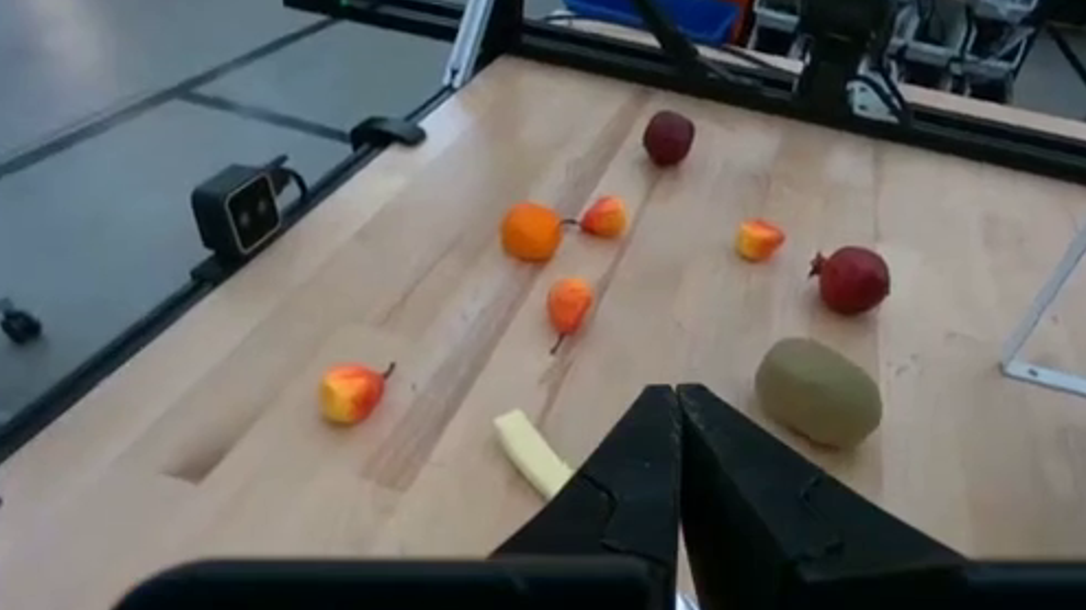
Q1. If the robot picked up the small orange fruit @ (534, 235), would it need to carry it left or right to reach the red fruit @ (854, 277)?
A1. Right

Q2. To end up at the brown-green oval fruit @ (821, 398), should the small orange fruit @ (534, 235) be nudged left or right?
A2. Right

Q3. Which direction on screen, down or up, brings the brown-green oval fruit @ (821, 398) to the red fruit @ (854, 277)?
A3. Up

Q4. Suppose the fingers open to 0.091 m. Is the brown-green oval fruit @ (821, 398) too wide to slip between them?
A4. Nope

